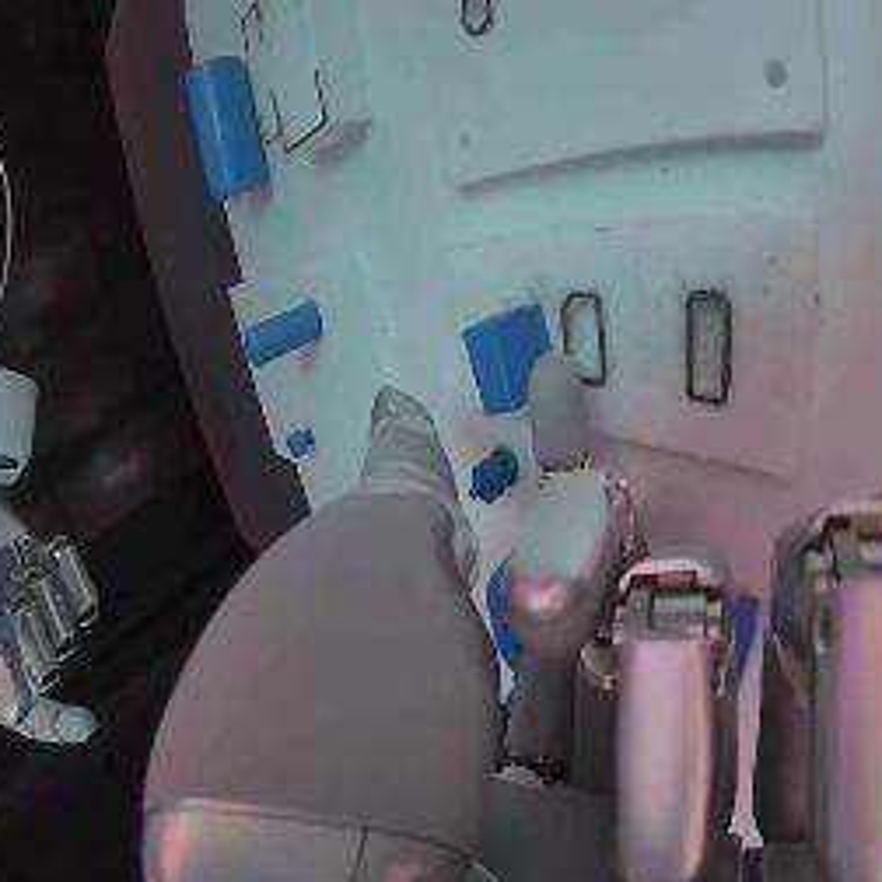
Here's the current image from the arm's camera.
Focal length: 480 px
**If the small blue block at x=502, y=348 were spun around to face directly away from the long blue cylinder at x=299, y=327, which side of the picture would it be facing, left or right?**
right

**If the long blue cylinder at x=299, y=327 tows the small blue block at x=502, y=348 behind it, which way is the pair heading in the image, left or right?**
left

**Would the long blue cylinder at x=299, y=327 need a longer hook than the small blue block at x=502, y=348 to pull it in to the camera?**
yes

